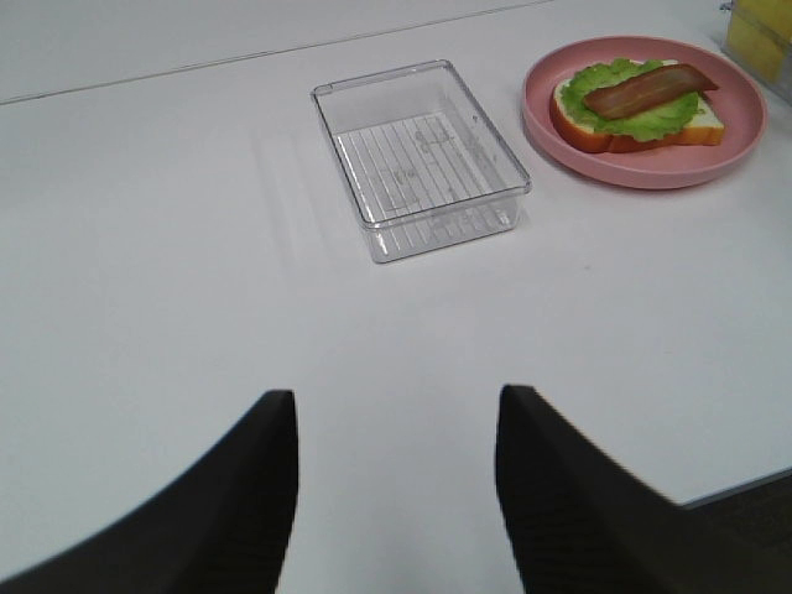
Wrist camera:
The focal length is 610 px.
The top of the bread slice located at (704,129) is 1 inch above the work surface.
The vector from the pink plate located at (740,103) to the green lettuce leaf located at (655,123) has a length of 4 inches.
